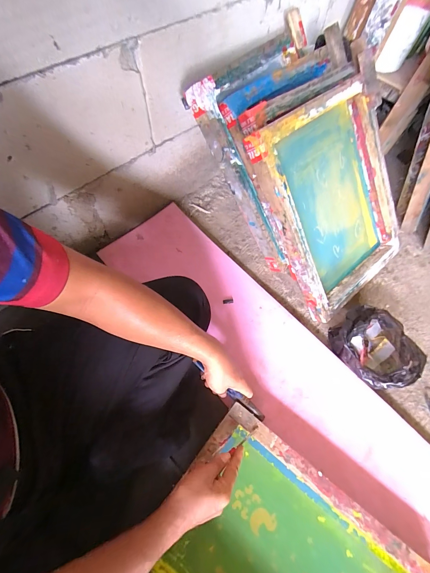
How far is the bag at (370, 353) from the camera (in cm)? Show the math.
Opposite edges: (346, 313), (416, 382)
Real size ≈ 22.3 cm
Size in pixels = √((416 - 346)² + (382 - 313)²) = 98 px
Focal length ≈ 260 px
Distance from the camera = focal length × real size / size in pixels = 260 × 22.3 / 98 = 59.2 cm
